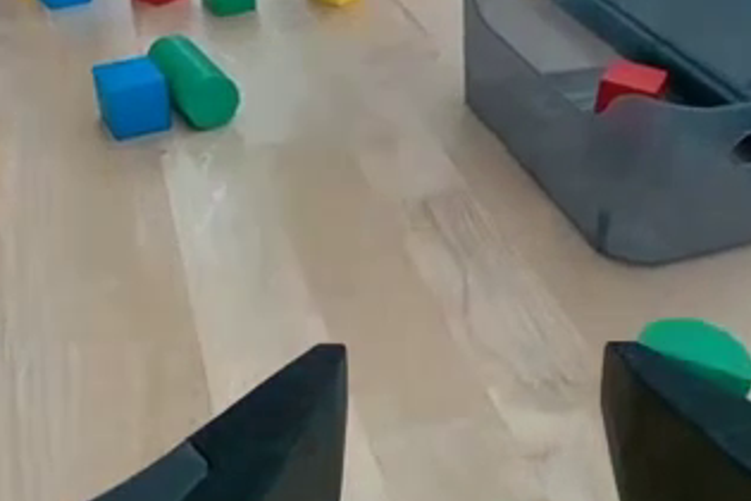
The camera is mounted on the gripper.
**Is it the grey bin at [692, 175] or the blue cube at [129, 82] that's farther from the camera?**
blue cube

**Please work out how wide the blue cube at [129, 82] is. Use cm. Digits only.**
3.4

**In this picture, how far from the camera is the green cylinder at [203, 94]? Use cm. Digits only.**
40.0

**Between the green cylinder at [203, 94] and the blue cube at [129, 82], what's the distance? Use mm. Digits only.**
37

